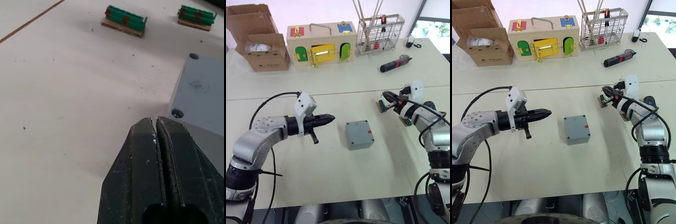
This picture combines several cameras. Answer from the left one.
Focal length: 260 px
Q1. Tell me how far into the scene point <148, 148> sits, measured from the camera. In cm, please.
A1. Around 7.3 cm

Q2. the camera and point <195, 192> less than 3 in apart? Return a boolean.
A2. True

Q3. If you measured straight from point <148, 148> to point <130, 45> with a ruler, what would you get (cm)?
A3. Around 22.8 cm

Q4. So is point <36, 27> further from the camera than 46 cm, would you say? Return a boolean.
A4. False

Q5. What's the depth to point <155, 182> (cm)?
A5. Around 6.3 cm

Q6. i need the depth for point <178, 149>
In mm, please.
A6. Around 71 mm

